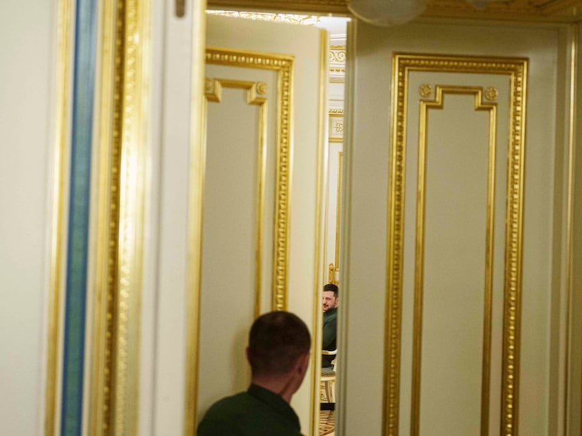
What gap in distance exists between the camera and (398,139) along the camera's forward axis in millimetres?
2772

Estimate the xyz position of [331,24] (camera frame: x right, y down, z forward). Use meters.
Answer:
(0.32, -1.55, 6.95)

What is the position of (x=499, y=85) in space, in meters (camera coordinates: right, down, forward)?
(0.67, -0.43, 2.80)

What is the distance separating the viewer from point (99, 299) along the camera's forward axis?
1.91 meters

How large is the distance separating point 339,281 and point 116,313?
1054mm

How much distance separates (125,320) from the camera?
1.89 m

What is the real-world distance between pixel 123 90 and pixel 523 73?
143 cm

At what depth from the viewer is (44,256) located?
6.22ft

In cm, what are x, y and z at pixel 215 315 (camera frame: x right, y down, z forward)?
(-23, 29, 268)

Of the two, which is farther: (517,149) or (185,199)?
(517,149)

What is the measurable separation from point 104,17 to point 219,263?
1.00m

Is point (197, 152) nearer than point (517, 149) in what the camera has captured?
Yes

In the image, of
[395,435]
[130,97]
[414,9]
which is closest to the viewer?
[130,97]

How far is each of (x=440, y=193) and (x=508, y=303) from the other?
418 millimetres

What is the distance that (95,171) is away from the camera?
6.20 ft

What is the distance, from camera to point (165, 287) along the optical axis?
1.22 m

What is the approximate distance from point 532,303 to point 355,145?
0.77 metres

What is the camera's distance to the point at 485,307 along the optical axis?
284cm

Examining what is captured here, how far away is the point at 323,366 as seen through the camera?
6986 mm

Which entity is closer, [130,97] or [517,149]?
[130,97]

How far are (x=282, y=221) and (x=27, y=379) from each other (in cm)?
104

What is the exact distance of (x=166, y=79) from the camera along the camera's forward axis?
3.90ft

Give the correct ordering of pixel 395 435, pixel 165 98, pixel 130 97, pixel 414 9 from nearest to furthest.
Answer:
1. pixel 165 98
2. pixel 130 97
3. pixel 414 9
4. pixel 395 435
